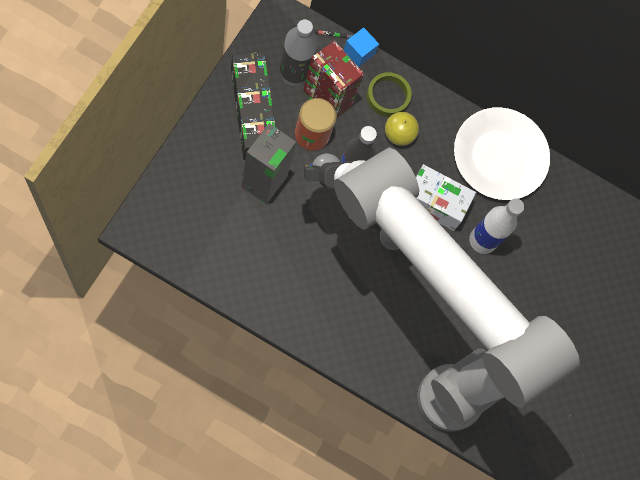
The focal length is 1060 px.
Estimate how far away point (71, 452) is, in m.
2.716
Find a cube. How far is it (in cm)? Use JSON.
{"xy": [361, 47], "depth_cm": 223.5}
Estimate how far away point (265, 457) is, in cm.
277.0
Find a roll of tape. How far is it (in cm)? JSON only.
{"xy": [392, 78], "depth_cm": 226.3}
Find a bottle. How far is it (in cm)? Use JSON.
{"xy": [298, 53], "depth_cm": 210.4}
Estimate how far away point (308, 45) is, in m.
2.092
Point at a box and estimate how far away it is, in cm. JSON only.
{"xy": [268, 163], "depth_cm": 197.6}
